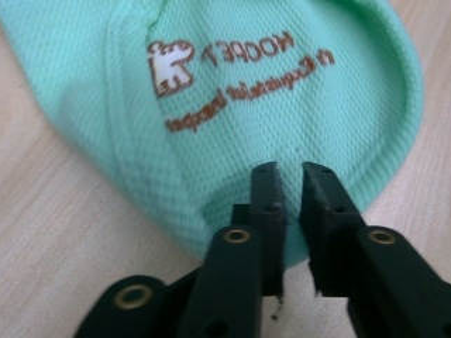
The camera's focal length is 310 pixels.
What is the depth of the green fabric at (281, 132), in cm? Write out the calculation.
Real span ≈ 12.4 cm
Edge pixels: (61, 132), (415, 132)
Span in pixels = 415 - 61 = 354 px
Depth = focal length × real span / span in pixels = 310 × 12.4 / 354 = 10.9 cm
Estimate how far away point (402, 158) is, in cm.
11.3
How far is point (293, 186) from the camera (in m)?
0.101
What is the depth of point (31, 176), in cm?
10.3
